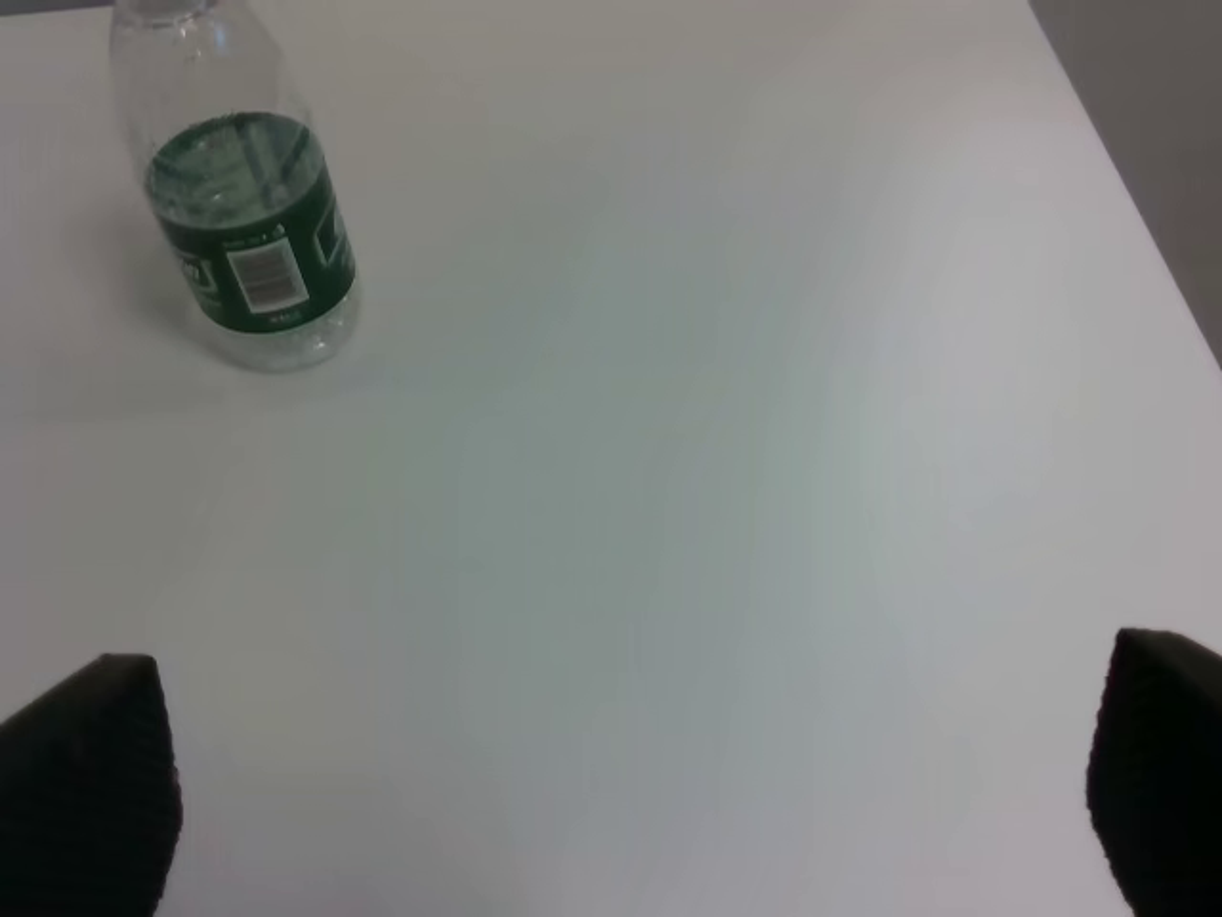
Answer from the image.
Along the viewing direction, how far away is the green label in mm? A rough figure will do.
The depth of the green label is 368 mm.
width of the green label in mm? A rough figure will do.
From the image, the width of the green label is estimated at 56 mm.
